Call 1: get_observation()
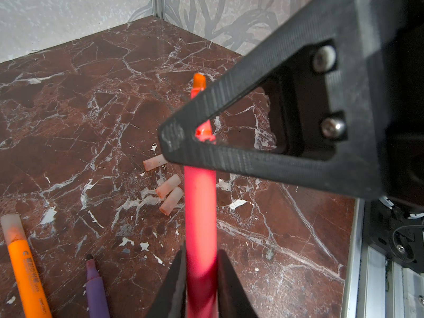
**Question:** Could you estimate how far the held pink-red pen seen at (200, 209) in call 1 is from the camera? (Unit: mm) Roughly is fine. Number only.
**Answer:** 84

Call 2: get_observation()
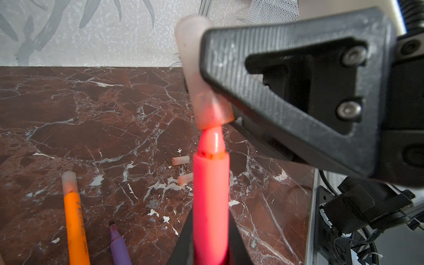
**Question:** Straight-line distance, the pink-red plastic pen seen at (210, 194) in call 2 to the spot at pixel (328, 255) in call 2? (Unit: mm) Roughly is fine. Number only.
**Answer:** 375

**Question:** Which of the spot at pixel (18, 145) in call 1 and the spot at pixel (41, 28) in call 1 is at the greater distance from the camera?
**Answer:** spot at pixel (41, 28) in call 1

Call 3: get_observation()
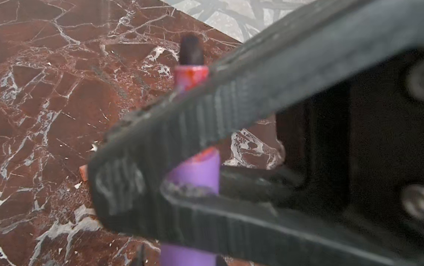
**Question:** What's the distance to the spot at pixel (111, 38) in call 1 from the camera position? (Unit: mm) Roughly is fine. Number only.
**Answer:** 481

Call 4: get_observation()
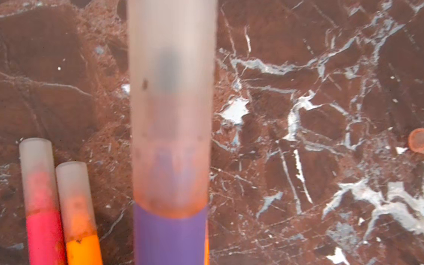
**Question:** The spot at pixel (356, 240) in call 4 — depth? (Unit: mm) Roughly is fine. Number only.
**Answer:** 164

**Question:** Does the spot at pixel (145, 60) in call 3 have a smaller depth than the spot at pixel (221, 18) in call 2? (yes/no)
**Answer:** yes

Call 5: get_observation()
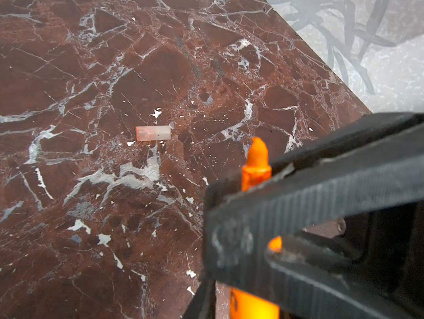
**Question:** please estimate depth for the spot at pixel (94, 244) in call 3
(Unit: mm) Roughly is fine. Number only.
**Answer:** 219

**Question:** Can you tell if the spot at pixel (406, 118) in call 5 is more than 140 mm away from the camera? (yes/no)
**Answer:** no

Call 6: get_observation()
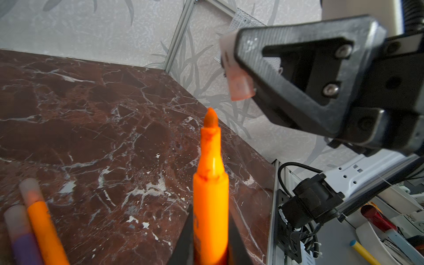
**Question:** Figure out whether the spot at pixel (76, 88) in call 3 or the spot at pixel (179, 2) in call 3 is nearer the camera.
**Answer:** spot at pixel (76, 88) in call 3

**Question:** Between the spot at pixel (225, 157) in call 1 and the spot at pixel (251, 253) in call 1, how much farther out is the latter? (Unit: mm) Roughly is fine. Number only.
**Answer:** 149

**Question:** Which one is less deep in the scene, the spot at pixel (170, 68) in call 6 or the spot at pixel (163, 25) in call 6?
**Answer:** spot at pixel (163, 25) in call 6

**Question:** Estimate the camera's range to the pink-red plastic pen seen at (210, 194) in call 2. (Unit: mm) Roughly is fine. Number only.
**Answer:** 55

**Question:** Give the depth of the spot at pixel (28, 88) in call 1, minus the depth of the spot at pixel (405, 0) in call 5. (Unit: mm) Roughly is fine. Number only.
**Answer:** -54

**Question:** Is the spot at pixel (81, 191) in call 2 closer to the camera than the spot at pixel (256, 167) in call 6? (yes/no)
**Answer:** yes

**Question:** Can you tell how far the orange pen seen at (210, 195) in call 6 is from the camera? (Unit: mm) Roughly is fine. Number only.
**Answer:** 57

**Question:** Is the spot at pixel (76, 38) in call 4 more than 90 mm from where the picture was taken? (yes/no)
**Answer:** yes

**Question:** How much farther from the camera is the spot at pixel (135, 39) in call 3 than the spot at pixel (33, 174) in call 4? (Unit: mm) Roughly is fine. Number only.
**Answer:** 341

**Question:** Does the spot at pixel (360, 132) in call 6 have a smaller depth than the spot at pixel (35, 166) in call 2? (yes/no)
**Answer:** yes

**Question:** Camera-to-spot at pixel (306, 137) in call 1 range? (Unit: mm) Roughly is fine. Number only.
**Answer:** 79

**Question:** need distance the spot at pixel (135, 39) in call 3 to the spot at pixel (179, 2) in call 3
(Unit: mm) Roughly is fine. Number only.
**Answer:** 270

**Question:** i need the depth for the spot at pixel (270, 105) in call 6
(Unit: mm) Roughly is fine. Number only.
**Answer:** 116

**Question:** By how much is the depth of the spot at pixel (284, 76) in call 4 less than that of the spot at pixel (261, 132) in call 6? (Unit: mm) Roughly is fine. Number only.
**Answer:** 521

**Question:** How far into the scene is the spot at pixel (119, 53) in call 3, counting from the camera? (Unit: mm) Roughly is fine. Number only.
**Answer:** 412

